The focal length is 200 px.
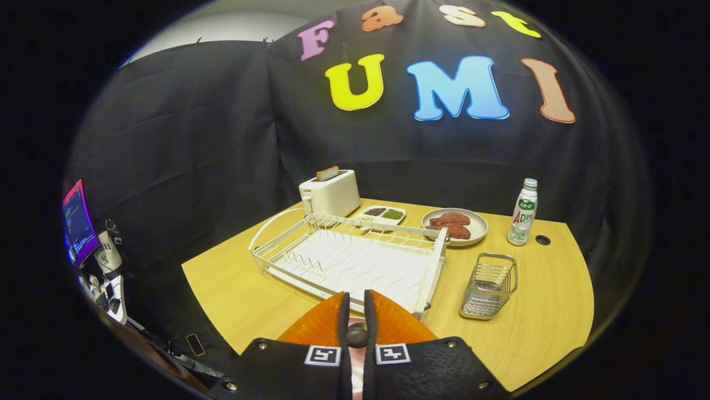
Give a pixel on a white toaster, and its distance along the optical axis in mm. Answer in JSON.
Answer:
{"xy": [329, 192], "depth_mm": 662}

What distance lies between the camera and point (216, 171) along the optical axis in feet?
2.738

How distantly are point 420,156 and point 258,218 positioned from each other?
91.8cm

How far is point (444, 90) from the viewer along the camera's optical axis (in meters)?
0.562

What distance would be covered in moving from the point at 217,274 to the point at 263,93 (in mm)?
1066

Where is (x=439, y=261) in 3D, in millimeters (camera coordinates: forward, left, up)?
(404, -191, -155)

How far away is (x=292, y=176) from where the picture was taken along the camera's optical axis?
44.33 inches

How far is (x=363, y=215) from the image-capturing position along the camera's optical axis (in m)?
0.717

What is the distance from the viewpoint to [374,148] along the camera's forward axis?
2.742 feet

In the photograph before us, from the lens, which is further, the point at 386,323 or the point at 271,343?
the point at 386,323

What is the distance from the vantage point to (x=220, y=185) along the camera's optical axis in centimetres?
86.3

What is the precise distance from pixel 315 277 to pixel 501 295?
374 mm

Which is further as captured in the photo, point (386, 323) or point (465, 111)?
point (465, 111)

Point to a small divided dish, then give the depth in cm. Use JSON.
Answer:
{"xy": [380, 215], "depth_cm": 70.0}

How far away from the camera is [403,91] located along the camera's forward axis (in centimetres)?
65.7

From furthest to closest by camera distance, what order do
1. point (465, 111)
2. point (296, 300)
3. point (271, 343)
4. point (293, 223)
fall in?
point (293, 223), point (465, 111), point (296, 300), point (271, 343)

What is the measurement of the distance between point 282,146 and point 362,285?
100.6 centimetres

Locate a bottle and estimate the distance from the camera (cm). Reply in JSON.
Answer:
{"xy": [524, 213], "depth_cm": 36.7}

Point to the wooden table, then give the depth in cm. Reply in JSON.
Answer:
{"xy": [246, 290], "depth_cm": 38.8}

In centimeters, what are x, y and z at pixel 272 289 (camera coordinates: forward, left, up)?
(39.3, 19.4, -23.3)

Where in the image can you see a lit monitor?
[77,221]

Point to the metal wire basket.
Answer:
(490, 285)

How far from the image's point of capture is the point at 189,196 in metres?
0.740
